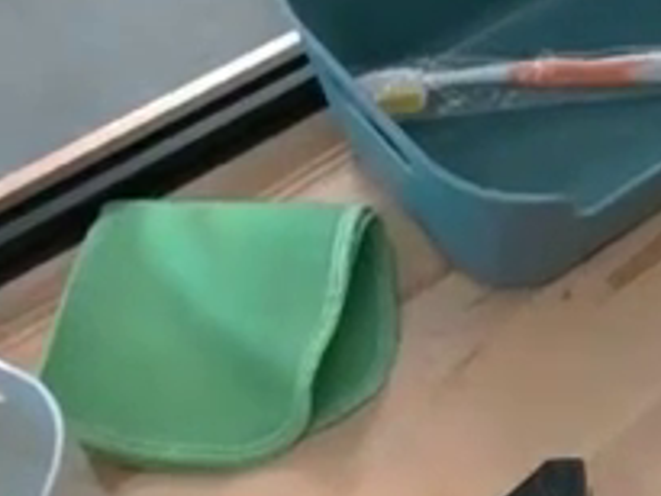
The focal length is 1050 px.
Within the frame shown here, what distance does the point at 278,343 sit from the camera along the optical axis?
0.366 metres

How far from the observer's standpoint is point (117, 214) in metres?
0.409

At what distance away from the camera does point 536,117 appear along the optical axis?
424 millimetres

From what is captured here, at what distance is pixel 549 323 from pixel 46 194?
0.619ft

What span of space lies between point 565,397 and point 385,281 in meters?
0.080

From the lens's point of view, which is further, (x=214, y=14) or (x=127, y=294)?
(x=214, y=14)

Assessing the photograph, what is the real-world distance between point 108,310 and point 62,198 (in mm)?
53

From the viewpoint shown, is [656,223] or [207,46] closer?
[656,223]

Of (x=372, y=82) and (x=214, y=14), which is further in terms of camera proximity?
(x=214, y=14)

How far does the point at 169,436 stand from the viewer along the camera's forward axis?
1.200ft

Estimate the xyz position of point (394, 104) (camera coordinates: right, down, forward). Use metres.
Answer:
(0.026, -0.053, 0.402)

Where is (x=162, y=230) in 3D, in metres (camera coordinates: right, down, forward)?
(-0.057, -0.005, 0.402)

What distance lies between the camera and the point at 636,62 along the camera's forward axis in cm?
41.3

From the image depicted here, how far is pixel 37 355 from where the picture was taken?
395 mm

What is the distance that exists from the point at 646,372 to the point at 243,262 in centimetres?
14.8

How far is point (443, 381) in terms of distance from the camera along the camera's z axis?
371mm

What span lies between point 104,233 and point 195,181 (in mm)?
43

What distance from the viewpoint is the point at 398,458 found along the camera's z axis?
14.06 inches

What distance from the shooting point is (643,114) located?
0.419m

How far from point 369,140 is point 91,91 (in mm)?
1302

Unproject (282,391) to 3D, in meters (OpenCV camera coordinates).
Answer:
(-0.015, 0.048, 0.361)
